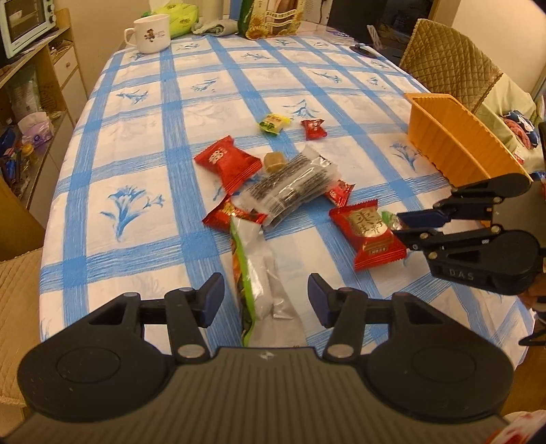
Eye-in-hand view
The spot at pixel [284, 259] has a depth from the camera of 206 mm.
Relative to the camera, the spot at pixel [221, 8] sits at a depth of 589 mm.
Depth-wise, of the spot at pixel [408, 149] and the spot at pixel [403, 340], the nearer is the spot at pixel [403, 340].
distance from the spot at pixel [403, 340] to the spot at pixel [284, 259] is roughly 150 mm
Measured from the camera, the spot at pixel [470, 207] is 168 mm away.
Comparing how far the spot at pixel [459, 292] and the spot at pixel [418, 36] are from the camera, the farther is the spot at pixel [418, 36].
